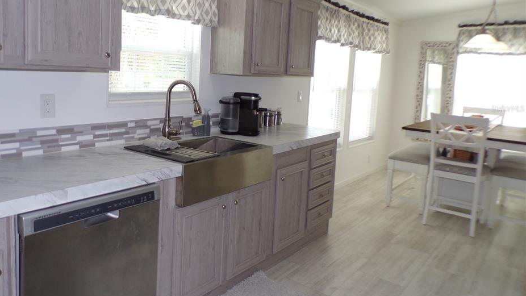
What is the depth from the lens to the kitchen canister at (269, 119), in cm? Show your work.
Edge pixels: (269, 109), (269, 127)
True size across the view ≈ 15.3 cm
Apparent size = 127 - 109 = 18 px
Focal length ≈ 400 px
Depth = focal length * true size / apparent size = 400 * 15.3 / 18 = 340.0 cm
